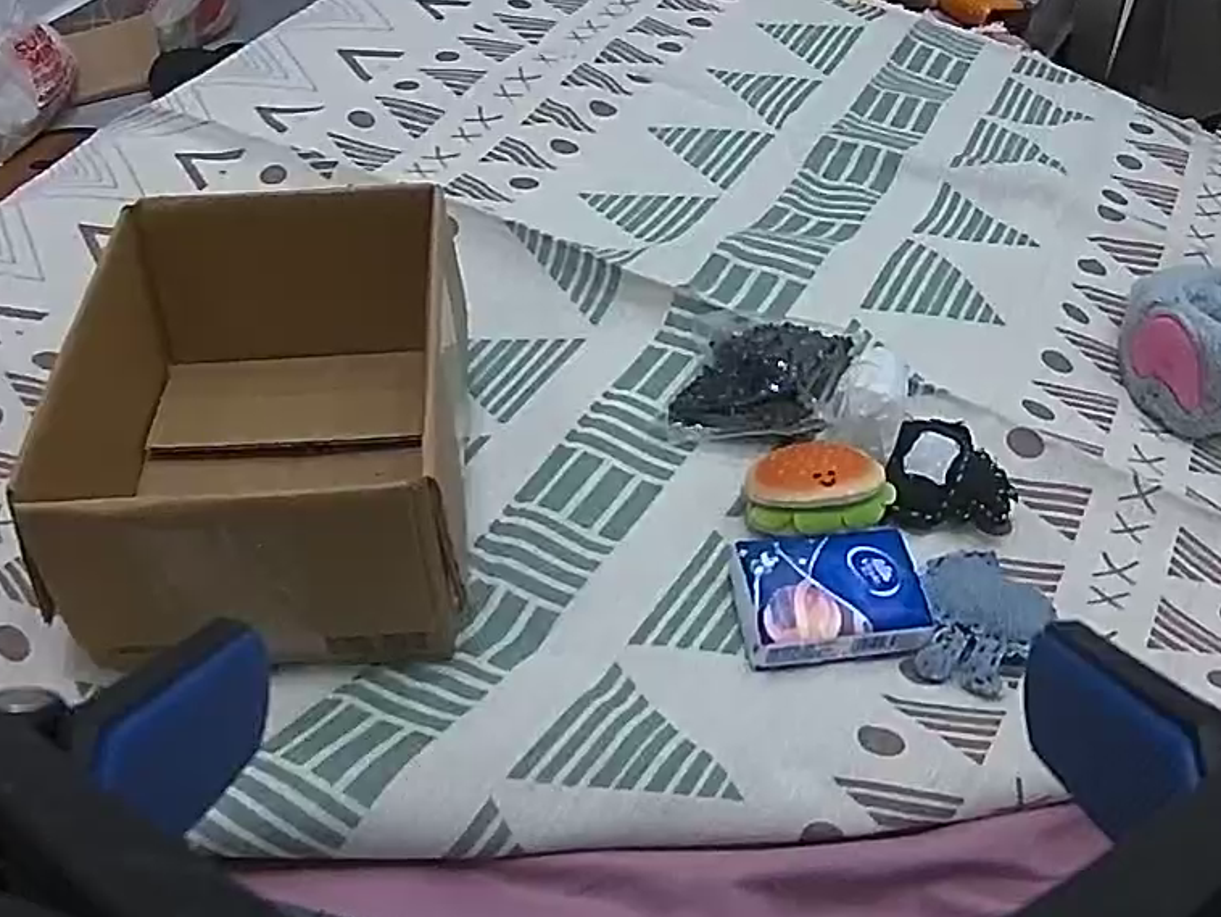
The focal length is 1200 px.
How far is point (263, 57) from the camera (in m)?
0.790
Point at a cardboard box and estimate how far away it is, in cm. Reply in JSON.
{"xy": [248, 416], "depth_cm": 54.0}
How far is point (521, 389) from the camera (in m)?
0.570
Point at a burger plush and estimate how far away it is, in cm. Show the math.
Position in the image: (804, 490)
Edge pixels: (745, 488), (889, 488)
Size in the image = 889 − 745 = 144 px
Physical size ≈ 6.0 cm
Distance from the camera = focal length × physical size ÷ size in the image = 1200 × 6.0 ÷ 144 = 50.0 cm
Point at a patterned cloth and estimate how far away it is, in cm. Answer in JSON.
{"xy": [661, 141], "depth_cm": 74.0}
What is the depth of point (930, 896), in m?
0.382
